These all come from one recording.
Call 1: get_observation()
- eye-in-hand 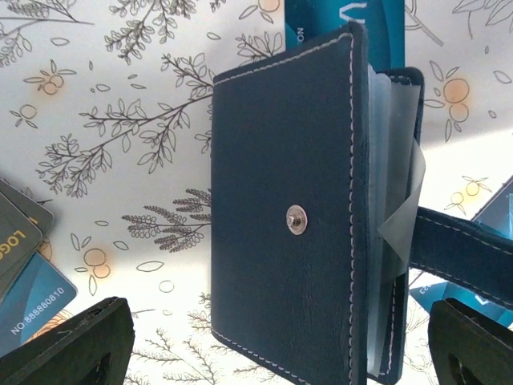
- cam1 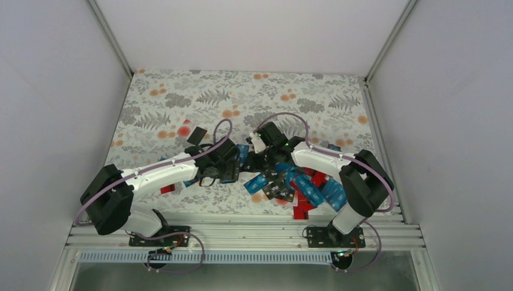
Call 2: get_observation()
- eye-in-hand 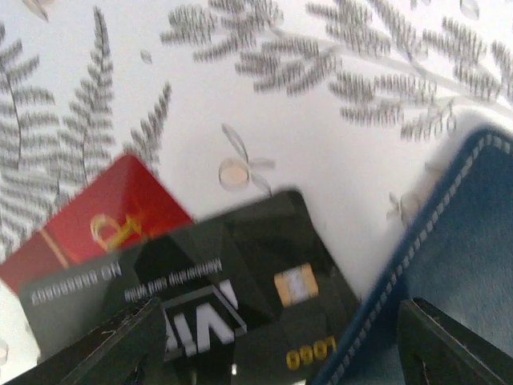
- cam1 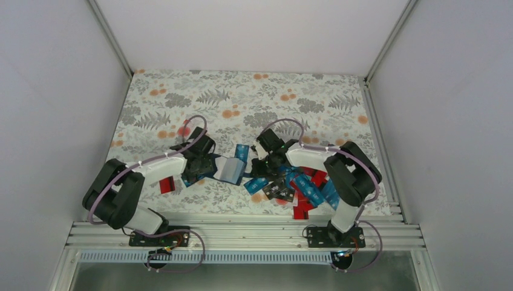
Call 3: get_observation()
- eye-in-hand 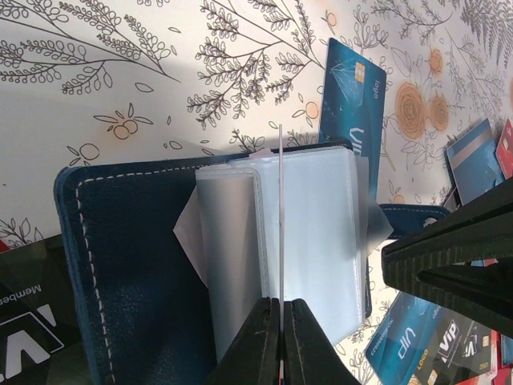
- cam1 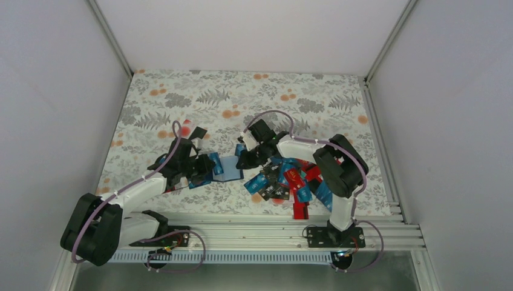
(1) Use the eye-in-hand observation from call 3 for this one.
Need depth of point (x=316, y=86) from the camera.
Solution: about 7.1 inches
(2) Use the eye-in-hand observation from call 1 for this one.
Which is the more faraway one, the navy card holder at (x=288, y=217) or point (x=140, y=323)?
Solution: point (x=140, y=323)
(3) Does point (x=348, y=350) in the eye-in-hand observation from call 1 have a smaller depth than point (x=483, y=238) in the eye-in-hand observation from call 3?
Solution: yep
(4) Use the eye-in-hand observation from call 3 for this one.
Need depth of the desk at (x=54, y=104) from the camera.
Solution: about 4.5 inches
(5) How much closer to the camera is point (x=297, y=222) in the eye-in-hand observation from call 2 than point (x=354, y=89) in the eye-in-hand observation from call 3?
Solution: 3.9 inches
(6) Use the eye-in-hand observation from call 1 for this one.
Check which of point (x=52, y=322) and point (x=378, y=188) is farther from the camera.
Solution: point (x=52, y=322)
